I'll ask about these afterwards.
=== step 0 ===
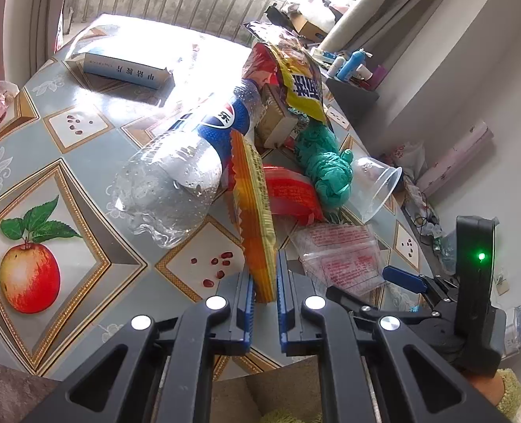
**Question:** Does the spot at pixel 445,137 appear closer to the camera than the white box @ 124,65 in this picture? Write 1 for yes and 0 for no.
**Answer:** 0

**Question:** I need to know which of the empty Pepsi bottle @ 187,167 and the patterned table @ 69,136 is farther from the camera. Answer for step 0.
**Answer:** The patterned table

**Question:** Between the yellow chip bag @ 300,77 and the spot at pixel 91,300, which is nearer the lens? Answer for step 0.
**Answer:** The spot at pixel 91,300

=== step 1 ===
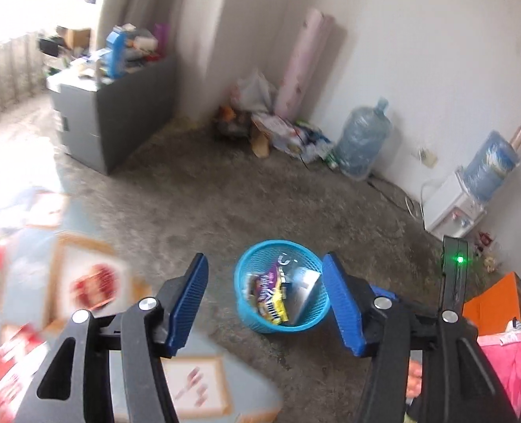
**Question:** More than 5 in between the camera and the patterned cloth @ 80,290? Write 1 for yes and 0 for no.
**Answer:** 1

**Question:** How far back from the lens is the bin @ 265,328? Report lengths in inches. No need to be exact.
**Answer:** 22 in

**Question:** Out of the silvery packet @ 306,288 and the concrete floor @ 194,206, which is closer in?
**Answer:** The silvery packet

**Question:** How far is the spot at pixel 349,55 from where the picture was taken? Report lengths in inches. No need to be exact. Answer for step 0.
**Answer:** 45 in

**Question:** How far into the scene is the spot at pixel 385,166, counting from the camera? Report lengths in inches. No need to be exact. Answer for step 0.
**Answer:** 10 in

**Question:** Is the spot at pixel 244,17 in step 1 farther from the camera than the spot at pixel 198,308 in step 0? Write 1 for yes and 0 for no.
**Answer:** 1

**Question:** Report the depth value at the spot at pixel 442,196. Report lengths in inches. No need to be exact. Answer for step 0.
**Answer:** 57 in

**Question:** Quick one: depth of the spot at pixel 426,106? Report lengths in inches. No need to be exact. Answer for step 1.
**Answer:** 43 in

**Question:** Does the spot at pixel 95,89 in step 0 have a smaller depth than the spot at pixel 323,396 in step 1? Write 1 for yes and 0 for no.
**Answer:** 1

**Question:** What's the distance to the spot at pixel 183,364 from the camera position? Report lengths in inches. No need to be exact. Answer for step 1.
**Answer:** 8 in

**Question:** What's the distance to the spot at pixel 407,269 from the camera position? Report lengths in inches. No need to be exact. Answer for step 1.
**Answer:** 39 in

